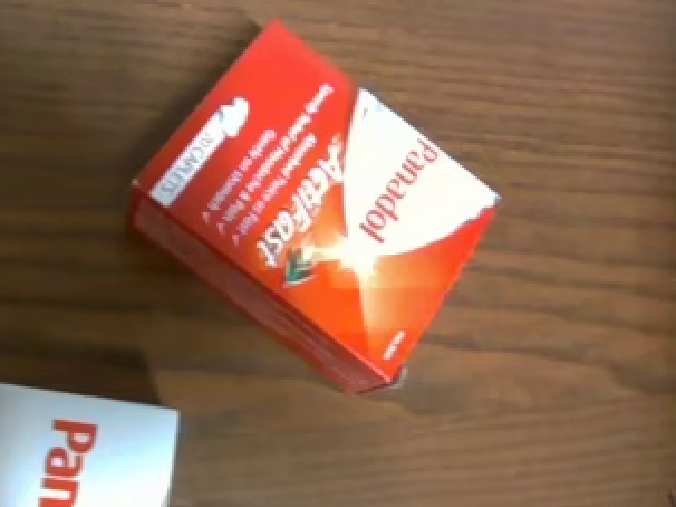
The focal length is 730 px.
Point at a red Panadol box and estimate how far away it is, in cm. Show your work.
Pixel: (306, 202)
Edges: (193, 115), (438, 305)
Size in the image = sqrt((438 - 193)^2 + (305 - 115)^2) = 310 px
Actual size ≈ 8.5 cm
Distance = focal length * actual size / size in the image = 730 * 8.5 / 310 = 20.0 cm
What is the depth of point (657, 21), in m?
0.291
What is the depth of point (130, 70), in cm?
22.7
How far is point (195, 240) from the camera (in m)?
0.192
